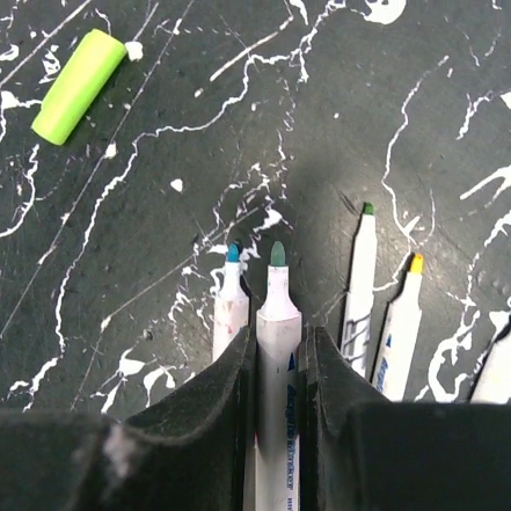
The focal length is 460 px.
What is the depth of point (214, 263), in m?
0.174
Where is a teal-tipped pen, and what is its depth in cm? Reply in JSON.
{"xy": [277, 252], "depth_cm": 15.5}
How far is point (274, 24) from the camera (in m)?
0.159
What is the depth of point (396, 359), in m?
0.172
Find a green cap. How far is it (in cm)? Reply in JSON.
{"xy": [100, 52], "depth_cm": 15.0}
